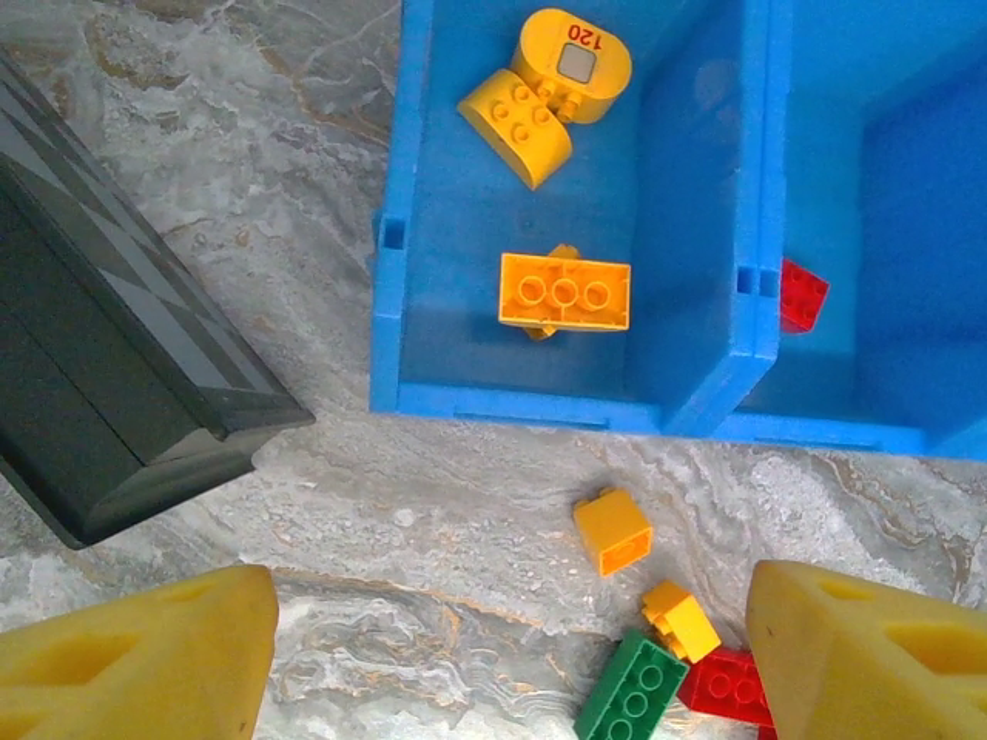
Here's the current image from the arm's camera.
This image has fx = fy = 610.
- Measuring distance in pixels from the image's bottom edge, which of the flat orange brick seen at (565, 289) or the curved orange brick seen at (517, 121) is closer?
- The flat orange brick.
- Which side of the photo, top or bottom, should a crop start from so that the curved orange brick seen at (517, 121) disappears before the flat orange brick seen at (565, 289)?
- Top.
